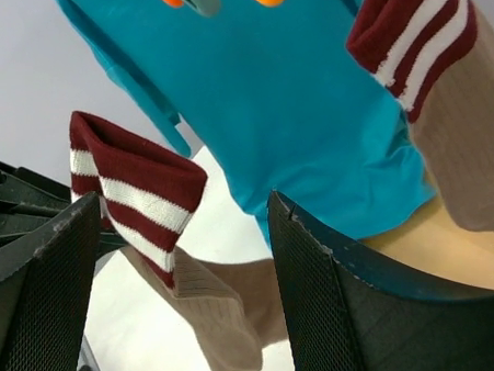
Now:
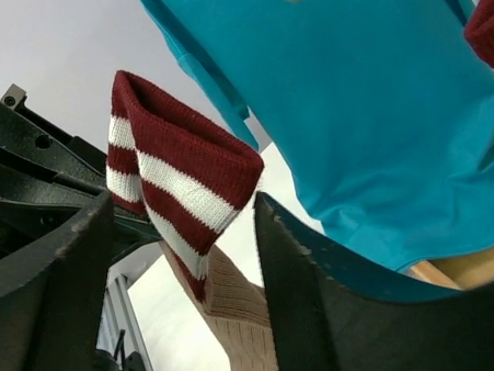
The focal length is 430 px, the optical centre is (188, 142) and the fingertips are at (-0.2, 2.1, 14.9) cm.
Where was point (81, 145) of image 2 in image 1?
[26, 174]
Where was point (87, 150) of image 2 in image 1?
[35, 179]
